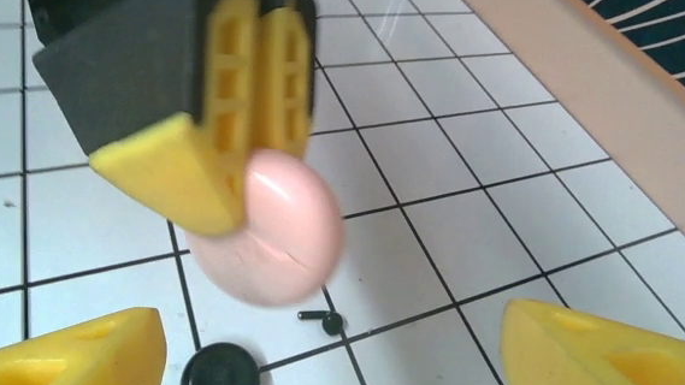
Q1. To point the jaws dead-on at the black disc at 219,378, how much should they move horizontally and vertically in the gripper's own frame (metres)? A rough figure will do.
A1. To line the gripper up with the black disc at 219,378 in its own frame, it should move 0.06 m left and 0.18 m down.

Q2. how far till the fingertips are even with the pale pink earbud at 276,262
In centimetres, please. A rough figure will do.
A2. 4 cm forward.

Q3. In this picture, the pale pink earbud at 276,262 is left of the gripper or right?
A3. Left!

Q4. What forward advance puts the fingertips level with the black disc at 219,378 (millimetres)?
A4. Approx. 130 mm.

